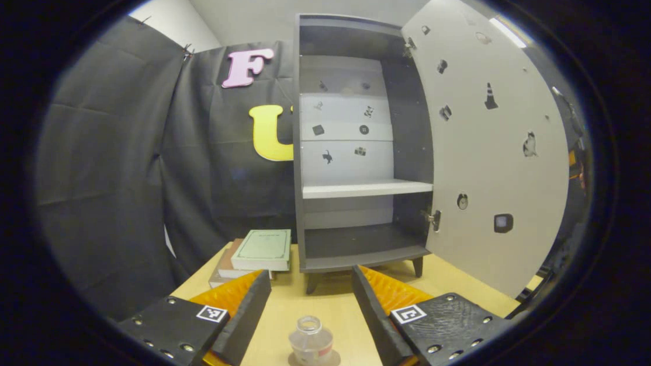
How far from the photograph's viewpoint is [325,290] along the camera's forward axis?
50.9 centimetres

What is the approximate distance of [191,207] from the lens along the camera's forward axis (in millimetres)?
780

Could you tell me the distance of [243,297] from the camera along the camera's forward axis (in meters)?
0.09

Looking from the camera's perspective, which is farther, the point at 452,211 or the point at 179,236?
the point at 179,236

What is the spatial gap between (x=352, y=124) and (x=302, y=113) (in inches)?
8.13

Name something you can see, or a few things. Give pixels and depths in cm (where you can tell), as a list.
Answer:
- sticker-dotted cabinet door (488,152)
- pale wooden table (342,315): 38.2 cm
- small clear glass bottle (311,342)
- grey two-shelf cabinet (357,141): 72.3 cm

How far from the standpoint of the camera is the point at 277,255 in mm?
529

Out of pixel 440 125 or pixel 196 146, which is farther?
pixel 196 146

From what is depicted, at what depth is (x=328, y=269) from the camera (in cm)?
43.4

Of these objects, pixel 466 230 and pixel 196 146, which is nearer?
pixel 466 230

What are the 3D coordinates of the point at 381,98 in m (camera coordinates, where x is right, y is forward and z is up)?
(0.253, 0.718, 0.419)

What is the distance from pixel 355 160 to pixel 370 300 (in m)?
0.67

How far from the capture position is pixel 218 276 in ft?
1.54

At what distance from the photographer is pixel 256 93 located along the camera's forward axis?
862mm

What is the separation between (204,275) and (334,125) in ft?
2.76

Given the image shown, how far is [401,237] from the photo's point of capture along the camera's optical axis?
0.58m

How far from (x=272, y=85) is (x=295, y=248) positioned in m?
0.99

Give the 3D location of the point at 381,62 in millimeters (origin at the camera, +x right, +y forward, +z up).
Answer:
(282, 677, 642)
